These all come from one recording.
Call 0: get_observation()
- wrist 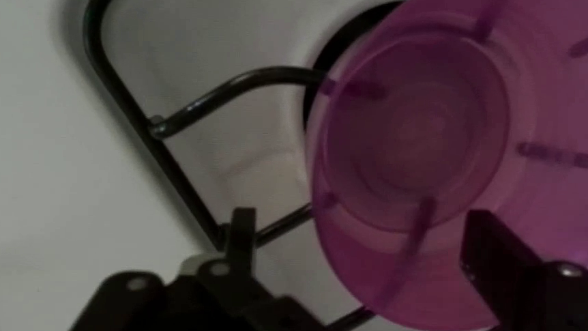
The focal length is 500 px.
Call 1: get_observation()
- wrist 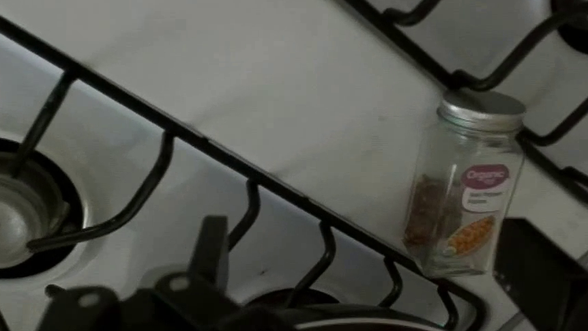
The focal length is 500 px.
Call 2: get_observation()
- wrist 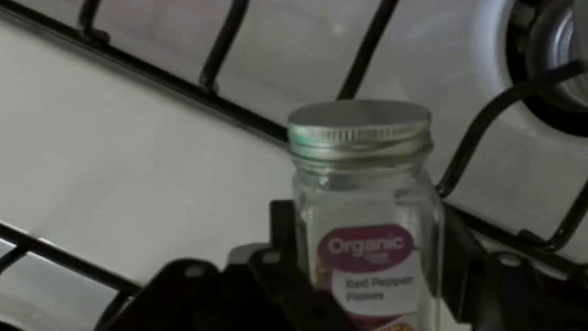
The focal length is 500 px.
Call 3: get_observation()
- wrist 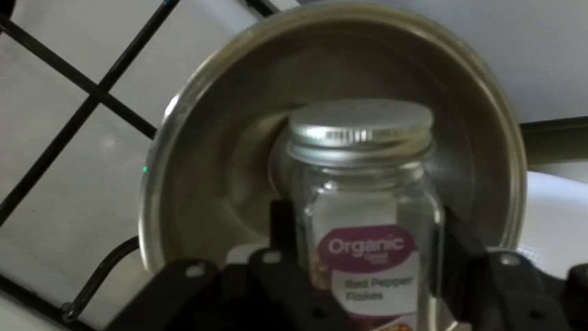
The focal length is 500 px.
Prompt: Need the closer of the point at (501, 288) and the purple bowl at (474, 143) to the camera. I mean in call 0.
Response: The point at (501, 288).

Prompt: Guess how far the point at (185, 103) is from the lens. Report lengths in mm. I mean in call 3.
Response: Around 177 millimeters.

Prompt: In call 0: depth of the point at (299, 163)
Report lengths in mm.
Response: Around 254 millimeters.

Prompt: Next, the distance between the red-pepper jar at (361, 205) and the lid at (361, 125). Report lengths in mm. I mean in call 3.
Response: Around 22 millimeters.

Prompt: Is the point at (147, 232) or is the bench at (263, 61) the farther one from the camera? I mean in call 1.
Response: The point at (147, 232).

